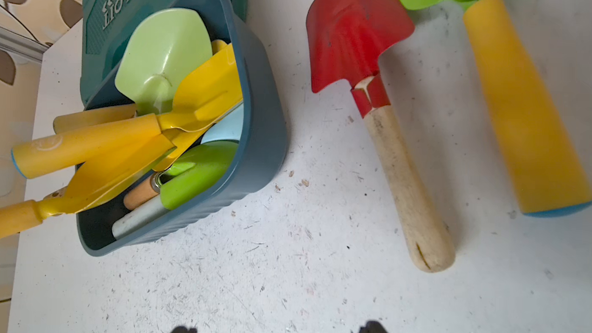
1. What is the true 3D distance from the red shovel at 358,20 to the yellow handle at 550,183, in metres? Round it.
My estimate is 0.13 m.
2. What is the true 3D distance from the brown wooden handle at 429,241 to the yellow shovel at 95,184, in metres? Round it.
My estimate is 0.23 m.
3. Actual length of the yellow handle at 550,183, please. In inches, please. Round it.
About 4 in, I think.
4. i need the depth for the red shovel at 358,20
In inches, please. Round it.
It's 7 in away.
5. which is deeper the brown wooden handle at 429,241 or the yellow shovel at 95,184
I think the yellow shovel.
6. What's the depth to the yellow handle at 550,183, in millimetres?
125 mm or so.
